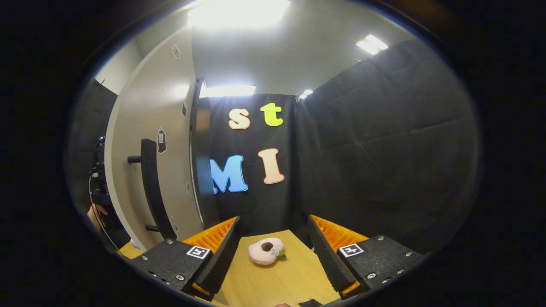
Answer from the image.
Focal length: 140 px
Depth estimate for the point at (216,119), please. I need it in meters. 0.953
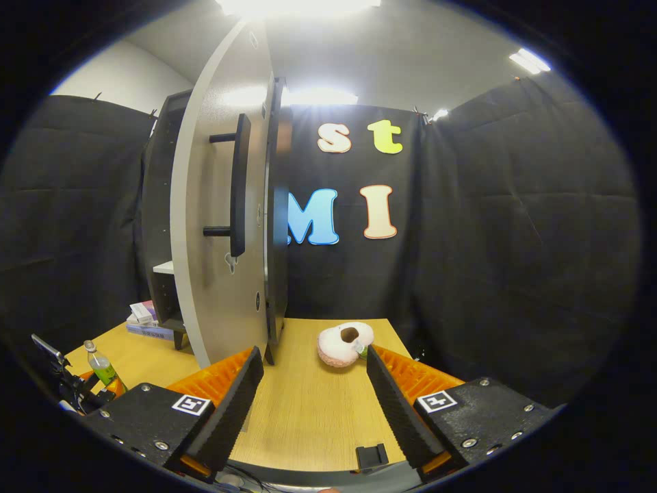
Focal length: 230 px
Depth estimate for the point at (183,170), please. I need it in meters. 0.117
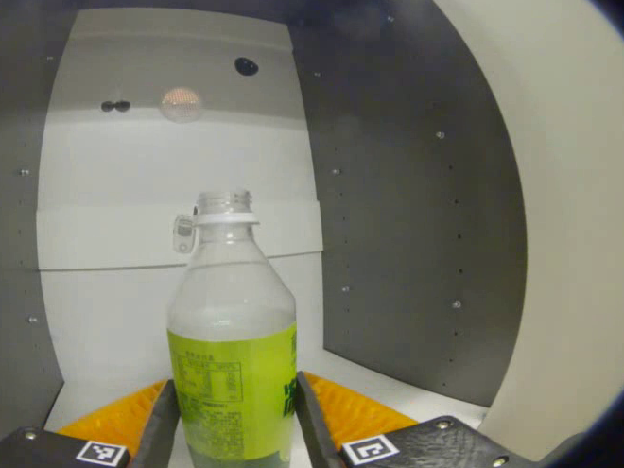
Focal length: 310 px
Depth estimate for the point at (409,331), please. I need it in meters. 0.291
